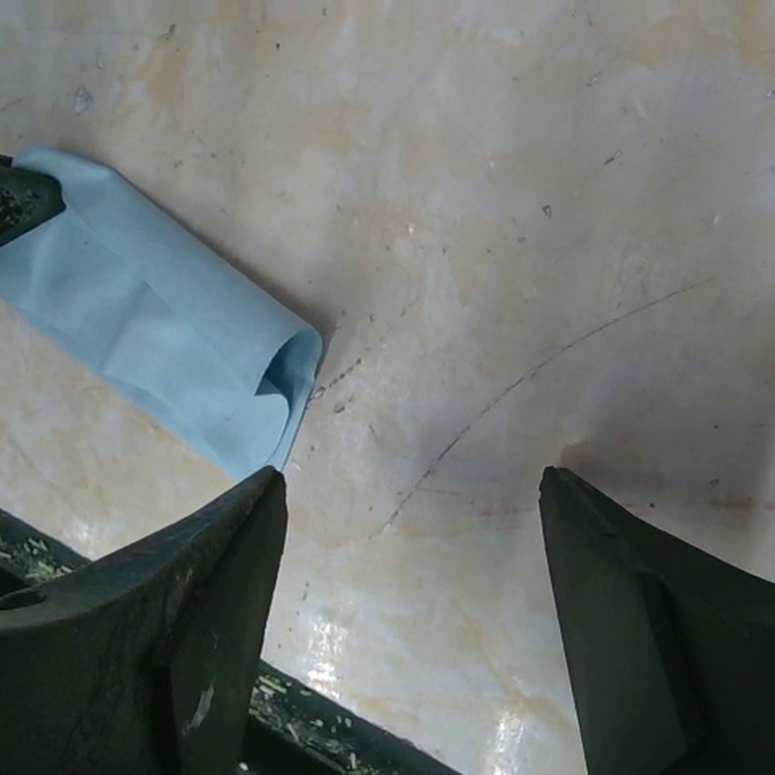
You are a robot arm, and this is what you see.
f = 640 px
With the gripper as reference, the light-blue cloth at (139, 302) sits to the left.
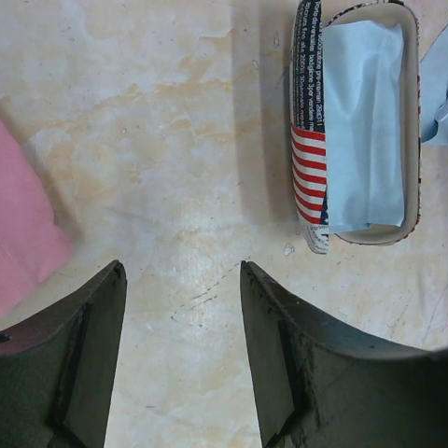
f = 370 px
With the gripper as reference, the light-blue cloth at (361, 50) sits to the right.
